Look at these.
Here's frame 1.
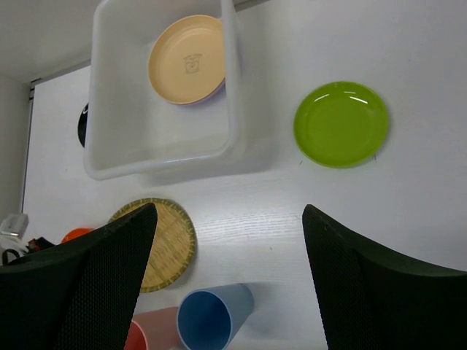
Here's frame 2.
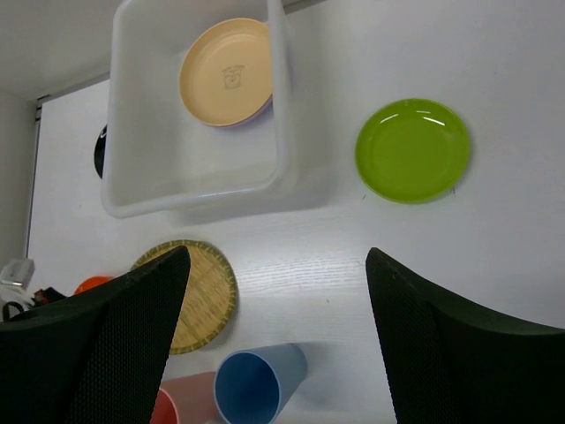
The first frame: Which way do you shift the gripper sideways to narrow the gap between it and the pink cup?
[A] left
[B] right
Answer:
[A] left
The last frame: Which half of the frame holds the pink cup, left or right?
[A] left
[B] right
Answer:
[A] left
